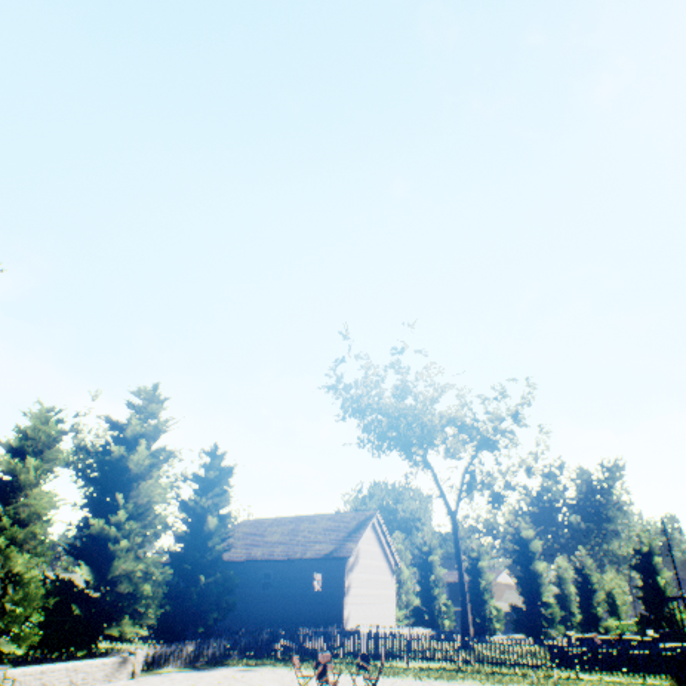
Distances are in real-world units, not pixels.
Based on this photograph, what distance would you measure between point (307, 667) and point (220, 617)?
23.0 feet

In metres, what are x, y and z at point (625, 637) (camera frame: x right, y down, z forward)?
(18.50, 19.42, 29.42)

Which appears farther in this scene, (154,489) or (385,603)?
(385,603)

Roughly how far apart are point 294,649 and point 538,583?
3154 cm

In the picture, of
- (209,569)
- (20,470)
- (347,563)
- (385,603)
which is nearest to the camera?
(20,470)

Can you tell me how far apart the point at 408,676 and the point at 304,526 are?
2549 cm

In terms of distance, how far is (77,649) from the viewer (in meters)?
20.2

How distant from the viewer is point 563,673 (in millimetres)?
20635

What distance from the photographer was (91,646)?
67.1 feet

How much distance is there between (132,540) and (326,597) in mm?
19571

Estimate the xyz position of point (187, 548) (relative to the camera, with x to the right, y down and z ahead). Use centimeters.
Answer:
(-936, 1275, 2901)

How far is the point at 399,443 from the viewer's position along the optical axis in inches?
1395

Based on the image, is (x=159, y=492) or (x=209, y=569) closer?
(x=159, y=492)

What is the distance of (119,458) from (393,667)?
1680cm

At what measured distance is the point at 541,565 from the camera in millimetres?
47177

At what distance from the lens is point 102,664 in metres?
18.6

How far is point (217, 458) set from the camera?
32013 millimetres

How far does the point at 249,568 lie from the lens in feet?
137

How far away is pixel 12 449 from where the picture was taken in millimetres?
20397

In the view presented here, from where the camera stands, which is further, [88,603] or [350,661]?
[350,661]

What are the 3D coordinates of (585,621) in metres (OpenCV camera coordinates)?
(23.35, 26.96, 43.45)

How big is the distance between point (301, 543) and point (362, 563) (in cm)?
573

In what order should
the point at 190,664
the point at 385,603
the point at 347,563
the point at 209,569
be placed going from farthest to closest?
the point at 385,603 → the point at 347,563 → the point at 209,569 → the point at 190,664
